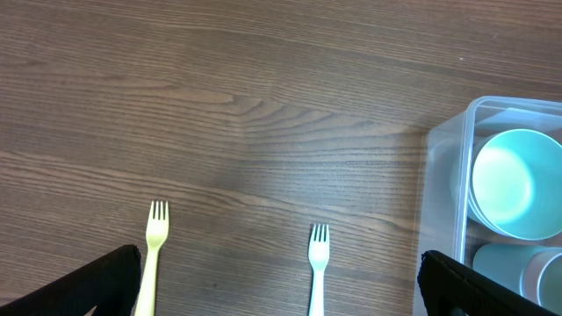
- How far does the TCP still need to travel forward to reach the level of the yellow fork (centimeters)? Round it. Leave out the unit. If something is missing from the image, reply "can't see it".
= 18
